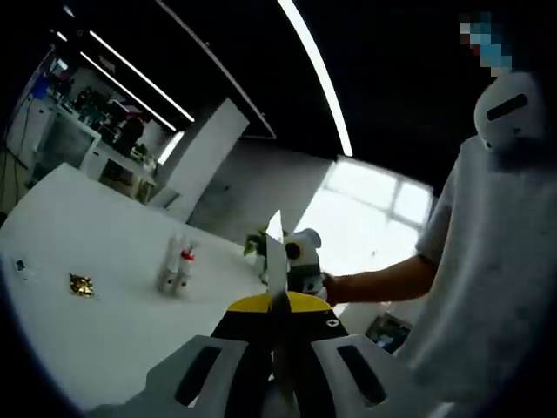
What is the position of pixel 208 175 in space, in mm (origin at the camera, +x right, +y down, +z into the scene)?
(-1261, -574, 2974)

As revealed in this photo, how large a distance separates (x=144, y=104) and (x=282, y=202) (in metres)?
5.37

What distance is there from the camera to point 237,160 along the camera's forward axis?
3.91 m

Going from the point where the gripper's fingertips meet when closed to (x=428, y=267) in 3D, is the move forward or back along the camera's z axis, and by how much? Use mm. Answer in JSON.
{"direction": "forward", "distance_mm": 179}

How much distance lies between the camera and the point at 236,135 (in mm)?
3097

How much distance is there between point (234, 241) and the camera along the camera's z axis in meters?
3.13

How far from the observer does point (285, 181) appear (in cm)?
320.9

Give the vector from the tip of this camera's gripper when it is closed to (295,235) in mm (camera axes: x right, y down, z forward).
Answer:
(22, -12, 143)

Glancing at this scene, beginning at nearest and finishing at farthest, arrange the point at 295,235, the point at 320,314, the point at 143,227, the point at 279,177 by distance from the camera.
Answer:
the point at 320,314
the point at 295,235
the point at 143,227
the point at 279,177

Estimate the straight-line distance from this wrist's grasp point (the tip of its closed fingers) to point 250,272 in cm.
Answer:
107.7

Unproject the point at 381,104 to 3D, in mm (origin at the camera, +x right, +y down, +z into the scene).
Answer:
(1302, -1354, 1876)

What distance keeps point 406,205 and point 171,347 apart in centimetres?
286.1

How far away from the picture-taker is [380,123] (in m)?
2.17

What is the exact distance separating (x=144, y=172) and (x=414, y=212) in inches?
160.87

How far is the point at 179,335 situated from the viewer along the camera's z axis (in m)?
0.29

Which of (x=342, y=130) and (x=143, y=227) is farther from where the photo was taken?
(x=342, y=130)

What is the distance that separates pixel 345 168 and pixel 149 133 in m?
5.59

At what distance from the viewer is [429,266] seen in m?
0.30

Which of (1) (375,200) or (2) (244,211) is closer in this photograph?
(1) (375,200)

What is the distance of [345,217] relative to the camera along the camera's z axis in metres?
2.59

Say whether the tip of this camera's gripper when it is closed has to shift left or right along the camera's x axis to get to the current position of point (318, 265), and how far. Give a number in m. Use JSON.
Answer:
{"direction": "right", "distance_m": 0.054}

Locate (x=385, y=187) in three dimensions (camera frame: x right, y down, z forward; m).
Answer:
(1.565, -0.321, 2.480)

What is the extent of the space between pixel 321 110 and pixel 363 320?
300.5 centimetres

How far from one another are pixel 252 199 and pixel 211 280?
2690mm

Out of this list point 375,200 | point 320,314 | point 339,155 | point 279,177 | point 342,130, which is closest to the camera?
point 320,314

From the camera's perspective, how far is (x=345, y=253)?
2396 millimetres

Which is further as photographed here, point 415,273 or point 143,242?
point 143,242
